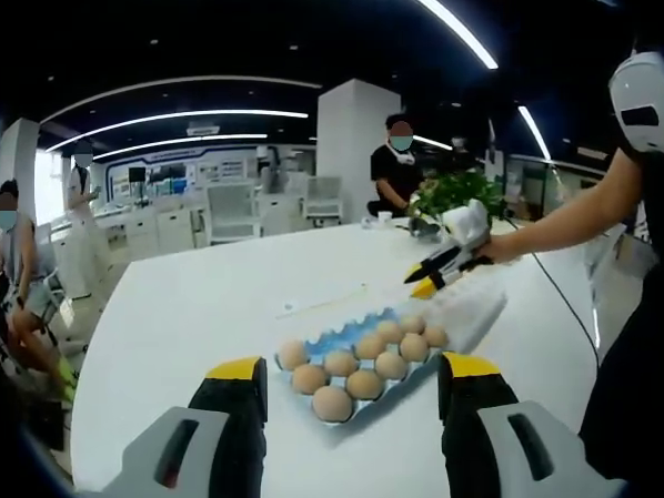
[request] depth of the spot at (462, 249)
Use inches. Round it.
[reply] 15 in
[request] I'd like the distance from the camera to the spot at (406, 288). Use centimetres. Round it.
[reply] 50 cm
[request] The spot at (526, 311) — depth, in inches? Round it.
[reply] 16 in
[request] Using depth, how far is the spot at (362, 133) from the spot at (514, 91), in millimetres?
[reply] 2850 mm
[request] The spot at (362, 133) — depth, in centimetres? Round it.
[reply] 325 cm
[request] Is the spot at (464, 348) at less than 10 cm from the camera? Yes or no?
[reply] no
